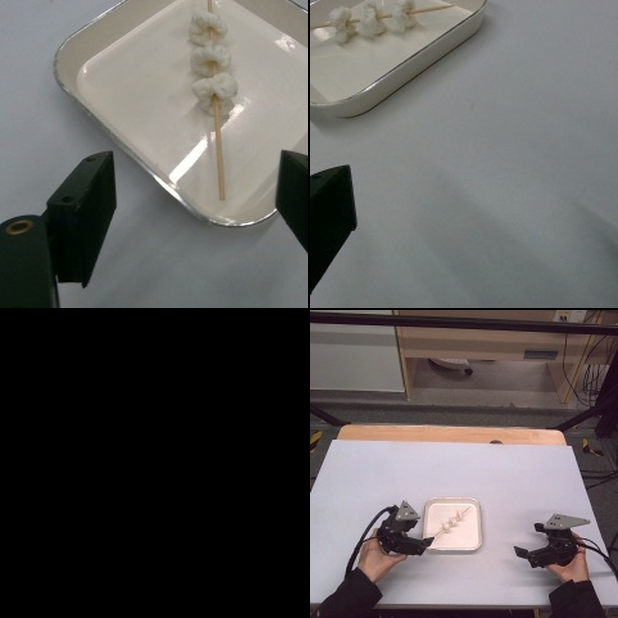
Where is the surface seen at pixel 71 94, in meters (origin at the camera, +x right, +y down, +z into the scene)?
(-0.044, -0.032, 0.150)

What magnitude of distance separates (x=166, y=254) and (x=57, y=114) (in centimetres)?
10.1

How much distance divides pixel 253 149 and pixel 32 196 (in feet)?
0.401

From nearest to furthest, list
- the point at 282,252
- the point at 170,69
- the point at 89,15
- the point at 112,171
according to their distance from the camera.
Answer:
1. the point at 112,171
2. the point at 282,252
3. the point at 170,69
4. the point at 89,15

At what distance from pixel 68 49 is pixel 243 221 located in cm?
13.7

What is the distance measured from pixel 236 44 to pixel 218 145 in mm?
81

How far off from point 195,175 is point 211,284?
5.4 centimetres

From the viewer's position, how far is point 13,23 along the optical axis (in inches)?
7.80

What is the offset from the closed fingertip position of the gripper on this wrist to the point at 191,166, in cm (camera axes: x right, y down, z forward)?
(0.6, -0.1, 3.9)

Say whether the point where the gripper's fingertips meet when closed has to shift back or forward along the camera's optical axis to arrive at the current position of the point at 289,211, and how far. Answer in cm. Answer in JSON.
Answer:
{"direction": "back", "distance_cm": 2.2}

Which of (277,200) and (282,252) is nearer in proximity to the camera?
(277,200)

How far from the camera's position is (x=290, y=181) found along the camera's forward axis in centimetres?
9.0

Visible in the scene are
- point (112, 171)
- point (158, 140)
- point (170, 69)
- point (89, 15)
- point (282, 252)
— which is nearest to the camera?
point (112, 171)

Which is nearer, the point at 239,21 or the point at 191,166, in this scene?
the point at 191,166

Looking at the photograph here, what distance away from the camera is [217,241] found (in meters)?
0.137

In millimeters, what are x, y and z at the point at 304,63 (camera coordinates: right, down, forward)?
(100, -60, 180)

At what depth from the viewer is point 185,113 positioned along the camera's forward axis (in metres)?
0.165

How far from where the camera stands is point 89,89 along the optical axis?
17.3cm

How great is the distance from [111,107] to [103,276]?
0.093 metres

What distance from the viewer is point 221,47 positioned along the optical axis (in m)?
0.172

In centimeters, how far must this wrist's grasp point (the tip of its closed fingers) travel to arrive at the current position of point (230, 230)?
4.7

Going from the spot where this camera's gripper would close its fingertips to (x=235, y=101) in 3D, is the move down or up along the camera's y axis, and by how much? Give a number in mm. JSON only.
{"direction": "up", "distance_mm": 39}

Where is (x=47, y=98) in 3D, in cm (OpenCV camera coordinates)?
(-6.4, -3.4, 17.2)

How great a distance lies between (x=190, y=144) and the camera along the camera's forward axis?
0.157 metres

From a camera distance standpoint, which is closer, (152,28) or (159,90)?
(159,90)

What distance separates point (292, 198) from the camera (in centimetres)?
8.9

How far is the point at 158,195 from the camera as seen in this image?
147 millimetres
